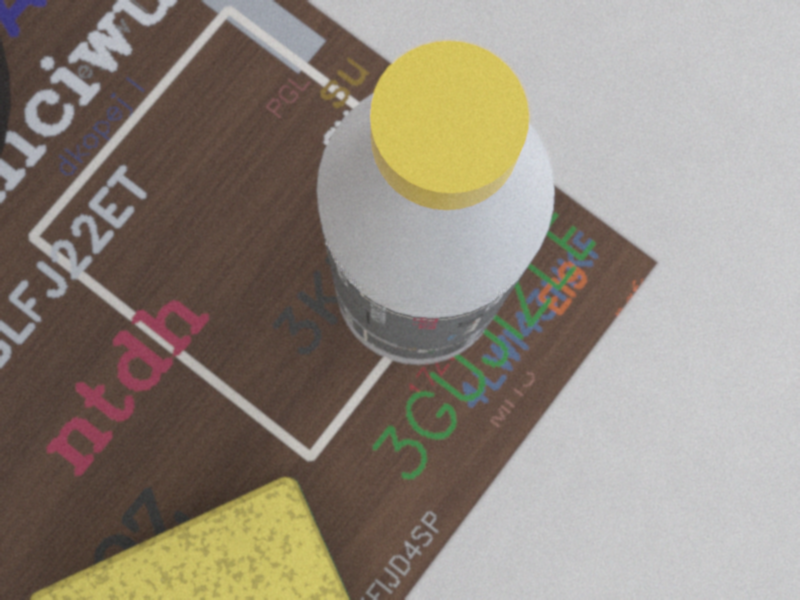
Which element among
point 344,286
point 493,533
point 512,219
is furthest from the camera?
point 493,533

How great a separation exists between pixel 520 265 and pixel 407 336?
62 mm

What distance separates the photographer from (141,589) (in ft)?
1.089

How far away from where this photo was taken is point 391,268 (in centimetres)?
24.7

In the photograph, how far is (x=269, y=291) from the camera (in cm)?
37.6

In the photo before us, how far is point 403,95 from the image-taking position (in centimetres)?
21.0

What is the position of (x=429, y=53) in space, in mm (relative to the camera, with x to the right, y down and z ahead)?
(6, -47, 211)

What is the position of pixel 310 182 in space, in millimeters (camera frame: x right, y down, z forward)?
(-31, -40, 383)

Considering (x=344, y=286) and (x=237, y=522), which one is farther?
(x=237, y=522)

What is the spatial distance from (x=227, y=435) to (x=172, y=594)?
0.057 m

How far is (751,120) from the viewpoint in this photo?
130.3 centimetres

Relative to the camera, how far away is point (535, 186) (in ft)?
0.808

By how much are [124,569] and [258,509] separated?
4.3 centimetres

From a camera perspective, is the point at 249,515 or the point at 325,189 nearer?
the point at 325,189

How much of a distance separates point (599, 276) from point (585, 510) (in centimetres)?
88.8

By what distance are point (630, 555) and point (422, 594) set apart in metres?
0.231

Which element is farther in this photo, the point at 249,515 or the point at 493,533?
the point at 493,533

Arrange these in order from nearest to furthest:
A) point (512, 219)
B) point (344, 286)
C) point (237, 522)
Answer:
point (512, 219)
point (344, 286)
point (237, 522)

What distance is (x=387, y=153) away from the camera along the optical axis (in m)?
0.208

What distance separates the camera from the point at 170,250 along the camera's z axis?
0.378m

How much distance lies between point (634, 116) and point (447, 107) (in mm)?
1138

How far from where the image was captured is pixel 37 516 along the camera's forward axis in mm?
362

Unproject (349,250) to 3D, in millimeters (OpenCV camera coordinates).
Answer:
(-11, -11, 252)
